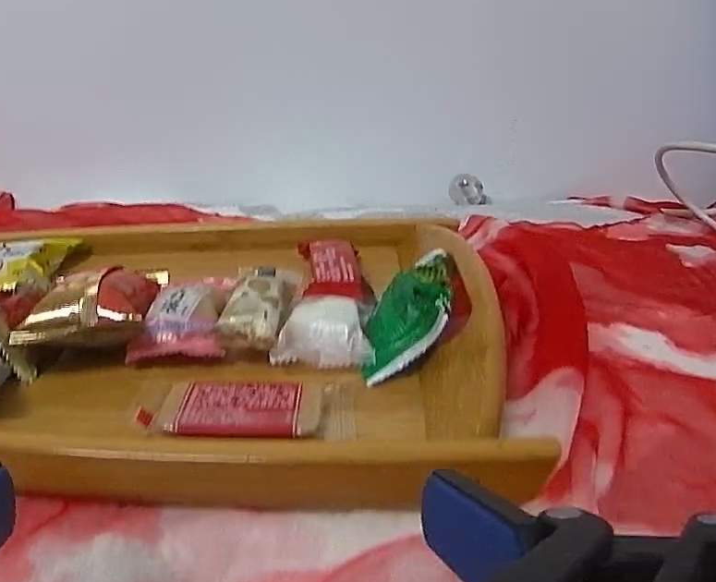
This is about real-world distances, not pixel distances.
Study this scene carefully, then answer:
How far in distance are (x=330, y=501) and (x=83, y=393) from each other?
12.8 cm

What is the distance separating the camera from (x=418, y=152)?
0.667 m

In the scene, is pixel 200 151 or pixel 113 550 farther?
pixel 200 151

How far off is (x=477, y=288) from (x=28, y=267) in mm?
254

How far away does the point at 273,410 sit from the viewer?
0.261 metres

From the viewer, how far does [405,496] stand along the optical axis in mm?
225

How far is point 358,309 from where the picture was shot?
12.74 inches

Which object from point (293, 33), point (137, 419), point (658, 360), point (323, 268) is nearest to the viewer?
point (137, 419)

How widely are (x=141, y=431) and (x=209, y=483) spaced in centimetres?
5.0

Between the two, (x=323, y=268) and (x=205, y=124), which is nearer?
(x=323, y=268)

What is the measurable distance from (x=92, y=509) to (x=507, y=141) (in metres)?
0.549

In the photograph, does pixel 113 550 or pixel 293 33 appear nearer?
pixel 113 550

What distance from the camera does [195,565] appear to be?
0.677 ft

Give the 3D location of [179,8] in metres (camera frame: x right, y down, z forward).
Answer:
(-0.162, -0.273, 0.608)

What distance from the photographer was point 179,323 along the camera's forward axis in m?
0.301

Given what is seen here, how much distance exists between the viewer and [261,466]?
21.9 centimetres

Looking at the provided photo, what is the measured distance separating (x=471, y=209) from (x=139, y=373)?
42.0cm

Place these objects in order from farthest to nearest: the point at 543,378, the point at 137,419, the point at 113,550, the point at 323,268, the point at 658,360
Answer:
the point at 323,268
the point at 658,360
the point at 543,378
the point at 137,419
the point at 113,550

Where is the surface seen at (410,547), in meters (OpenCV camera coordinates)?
(0.019, 0.080, 0.206)

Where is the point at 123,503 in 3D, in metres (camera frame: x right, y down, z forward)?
(-0.082, 0.077, 0.229)

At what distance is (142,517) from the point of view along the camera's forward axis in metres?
0.224

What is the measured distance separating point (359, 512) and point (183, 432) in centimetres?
7.4

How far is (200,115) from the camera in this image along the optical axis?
0.650m
